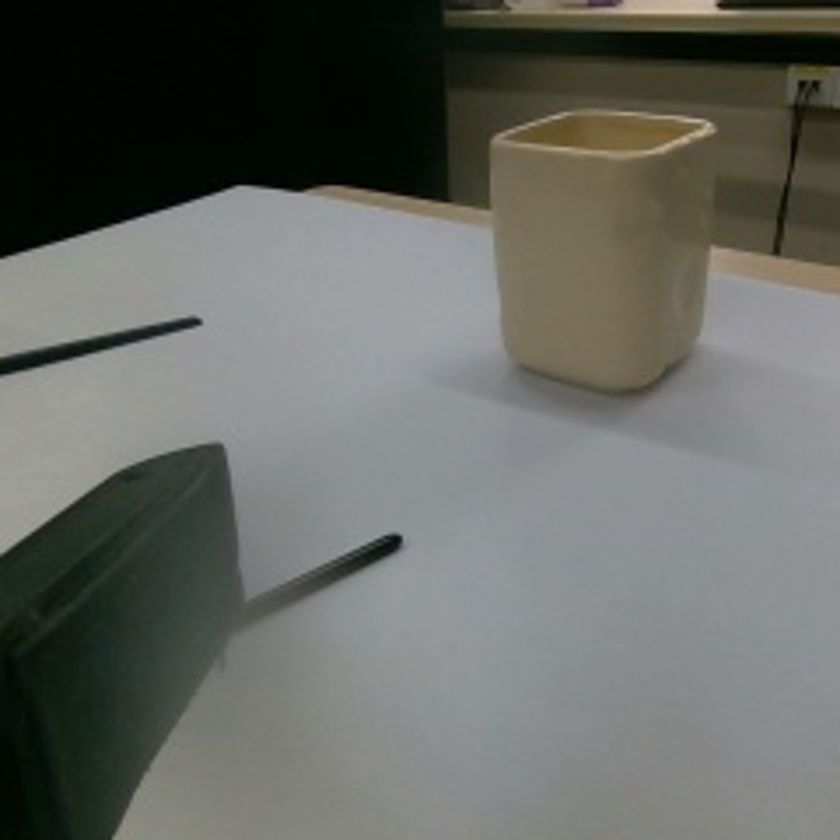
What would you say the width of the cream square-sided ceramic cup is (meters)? 0.095 meters
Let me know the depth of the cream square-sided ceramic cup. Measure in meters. 0.295 meters
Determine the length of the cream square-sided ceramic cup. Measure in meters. 0.137 meters
